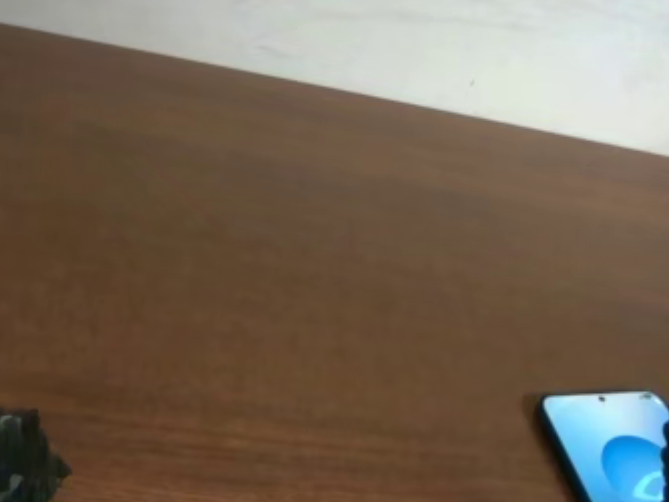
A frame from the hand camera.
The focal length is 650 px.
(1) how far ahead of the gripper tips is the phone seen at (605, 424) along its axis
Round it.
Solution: The phone seen at (605, 424) is 18 cm ahead.
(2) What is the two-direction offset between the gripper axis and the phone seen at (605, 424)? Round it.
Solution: It's 12 cm right and 17 cm down in the gripper's frame.
